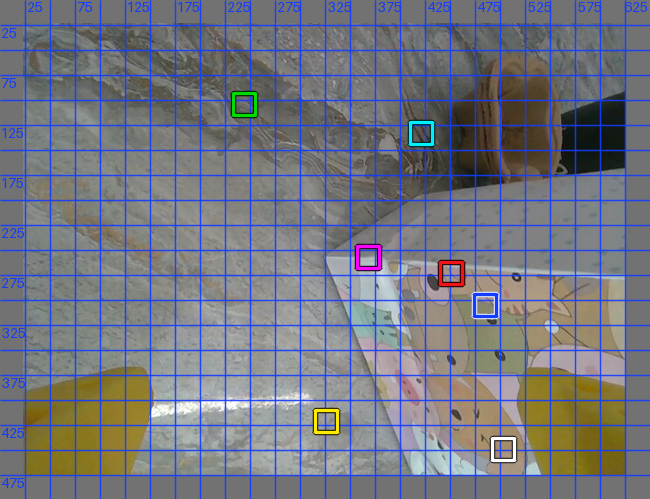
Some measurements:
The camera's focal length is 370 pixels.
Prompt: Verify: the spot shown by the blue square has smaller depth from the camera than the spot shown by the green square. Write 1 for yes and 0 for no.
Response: 1

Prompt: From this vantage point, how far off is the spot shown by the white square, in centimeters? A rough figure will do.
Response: 19

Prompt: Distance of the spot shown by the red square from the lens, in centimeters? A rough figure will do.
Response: 17

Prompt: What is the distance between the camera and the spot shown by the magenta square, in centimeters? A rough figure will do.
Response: 22

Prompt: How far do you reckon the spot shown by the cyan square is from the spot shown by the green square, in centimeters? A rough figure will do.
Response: 15

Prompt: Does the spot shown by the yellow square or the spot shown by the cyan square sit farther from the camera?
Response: spot shown by the cyan square

